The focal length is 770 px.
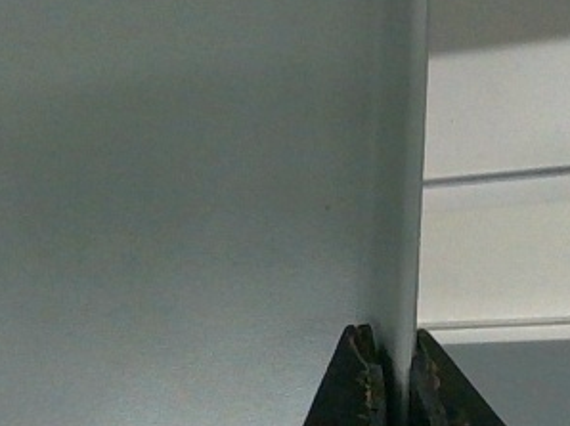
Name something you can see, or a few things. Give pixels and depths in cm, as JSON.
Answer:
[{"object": "tray", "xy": [27, 169], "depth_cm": 13.1}]

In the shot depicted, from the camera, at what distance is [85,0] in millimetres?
136

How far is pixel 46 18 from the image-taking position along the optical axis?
0.14 m

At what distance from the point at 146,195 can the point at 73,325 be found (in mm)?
23

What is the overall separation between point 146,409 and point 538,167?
48.0cm

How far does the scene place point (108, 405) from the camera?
0.385 feet

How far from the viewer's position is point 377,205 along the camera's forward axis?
0.11m

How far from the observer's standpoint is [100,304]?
121 mm

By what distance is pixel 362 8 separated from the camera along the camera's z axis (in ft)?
0.40

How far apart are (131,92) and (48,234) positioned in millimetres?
27

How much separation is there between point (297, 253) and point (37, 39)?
0.208 ft

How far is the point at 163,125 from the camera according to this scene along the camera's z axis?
0.412 ft

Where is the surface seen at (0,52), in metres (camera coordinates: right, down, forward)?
(-0.051, -0.029, 0.139)

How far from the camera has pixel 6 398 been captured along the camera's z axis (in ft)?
0.40

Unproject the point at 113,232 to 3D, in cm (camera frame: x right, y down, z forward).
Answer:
(-2.7, 0.3, 12.4)
